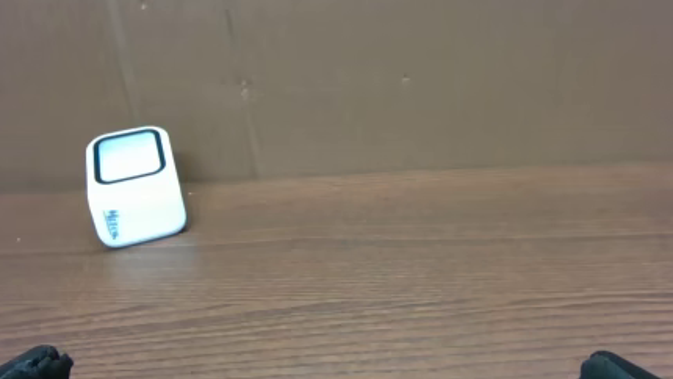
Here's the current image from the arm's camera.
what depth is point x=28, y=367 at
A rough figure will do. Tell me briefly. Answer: Point x=28, y=367 sits about 8 centimetres away.
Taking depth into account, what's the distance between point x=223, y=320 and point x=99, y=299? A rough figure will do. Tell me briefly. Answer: My estimate is 13 centimetres.
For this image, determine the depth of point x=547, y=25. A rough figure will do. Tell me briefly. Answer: Approximately 55 centimetres.
